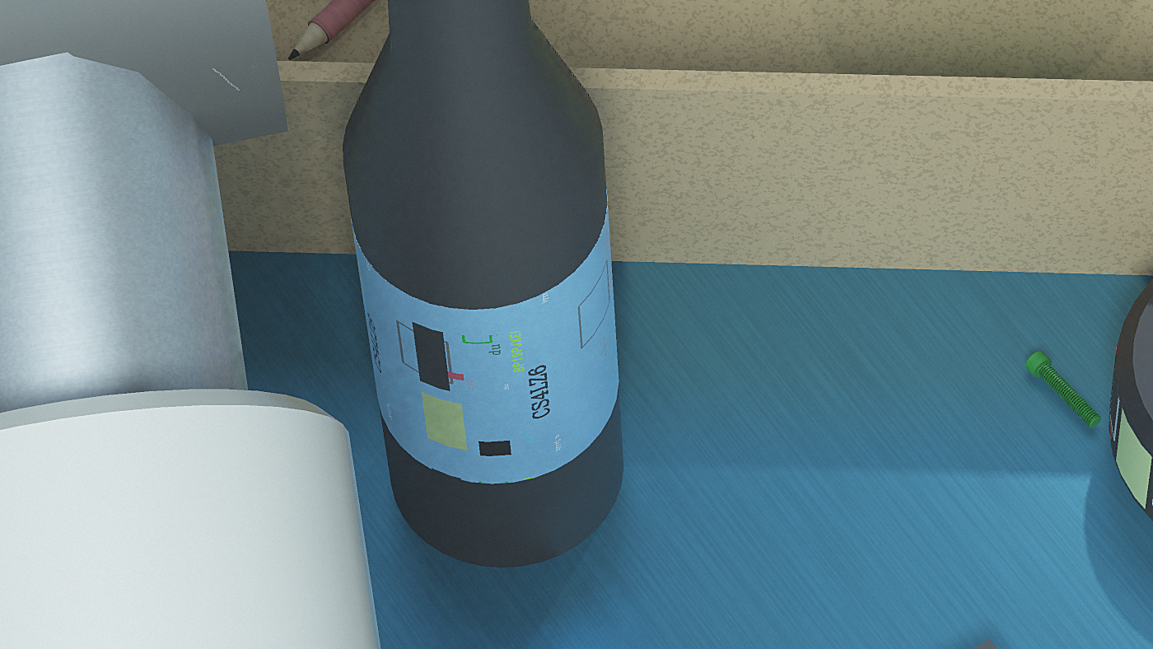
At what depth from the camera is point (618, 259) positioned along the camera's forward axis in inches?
43.77

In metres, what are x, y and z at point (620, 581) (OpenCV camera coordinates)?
(0.011, 0.065, 1.057)

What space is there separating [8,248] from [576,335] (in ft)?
1.404

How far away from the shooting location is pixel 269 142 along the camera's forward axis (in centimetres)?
107.8

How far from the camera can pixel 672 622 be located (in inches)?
41.32

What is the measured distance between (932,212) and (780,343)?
5.2 centimetres

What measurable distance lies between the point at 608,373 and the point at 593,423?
1.4 centimetres

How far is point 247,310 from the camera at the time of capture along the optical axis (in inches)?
43.64

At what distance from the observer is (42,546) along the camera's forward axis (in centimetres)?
54.7

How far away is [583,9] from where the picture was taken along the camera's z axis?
1.157 meters

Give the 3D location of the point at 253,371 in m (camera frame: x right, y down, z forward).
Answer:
(-0.084, 0.012, 1.098)

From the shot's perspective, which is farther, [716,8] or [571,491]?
[716,8]

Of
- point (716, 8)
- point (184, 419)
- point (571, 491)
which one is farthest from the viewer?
point (716, 8)

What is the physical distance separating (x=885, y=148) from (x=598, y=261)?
115 millimetres

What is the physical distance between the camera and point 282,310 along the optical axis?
3.635ft

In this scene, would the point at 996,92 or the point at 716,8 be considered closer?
the point at 996,92

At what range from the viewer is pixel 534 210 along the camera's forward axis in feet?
3.099
